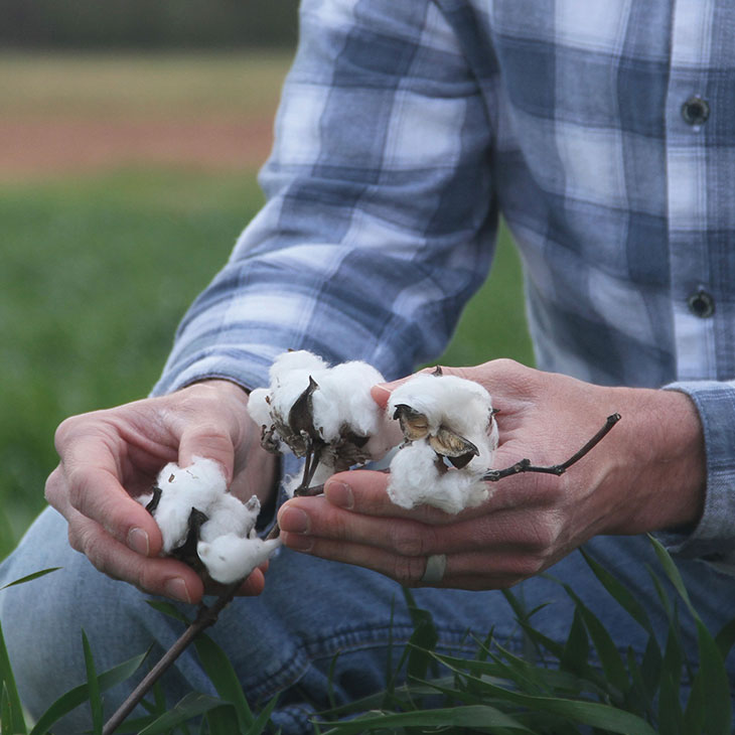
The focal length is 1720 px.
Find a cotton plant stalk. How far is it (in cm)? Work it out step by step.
Location: (328, 447)
Edge pixels: (163, 548), (618, 415)
Apparent size = √((618 - 163)² + (548 - 415)²) = 474 px
Real size ≈ 19.1 cm
Distance = focal length × real size / apparent size = 1720 × 19.1 / 474 = 69.3 cm
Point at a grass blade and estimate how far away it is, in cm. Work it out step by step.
Location: (566, 707)
Edge pixels: (435, 654), (654, 731)
Apparent size = √((654 - 435)² + (731 - 654)²) = 232 px
Real size ≈ 9.9 cm
Distance = focal length × real size / apparent size = 1720 × 9.9 / 232 = 73.4 cm
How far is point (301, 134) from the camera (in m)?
0.982
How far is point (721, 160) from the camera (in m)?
0.868
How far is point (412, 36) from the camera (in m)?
0.971
